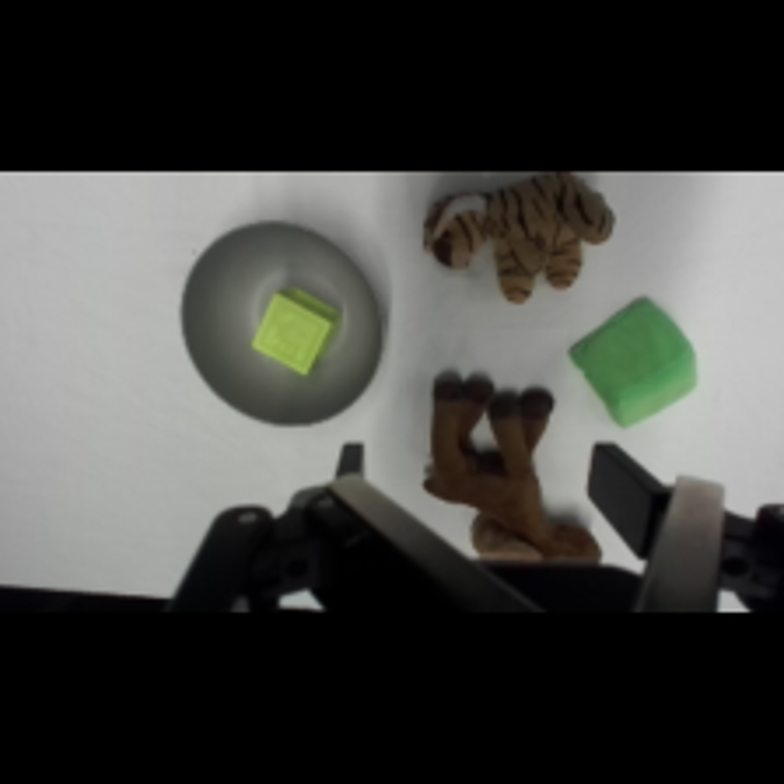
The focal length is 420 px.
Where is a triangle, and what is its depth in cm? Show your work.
Position in the image: (635, 362)
Endpoints: (607, 318), (668, 404)
Size in pixels = √((668 - 607)² + (404 - 318)²) = 105 px
Physical size ≈ 9.1 cm
Distance from the camera = focal length × physical size / size in pixels = 420 × 9.1 / 105 = 36.4 cm
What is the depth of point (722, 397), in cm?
41.1
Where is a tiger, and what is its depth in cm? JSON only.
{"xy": [523, 229], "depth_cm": 31.8}
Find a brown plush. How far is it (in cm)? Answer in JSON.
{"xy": [491, 470], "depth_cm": 40.7}
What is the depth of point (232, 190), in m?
0.39
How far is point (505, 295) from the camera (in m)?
0.37
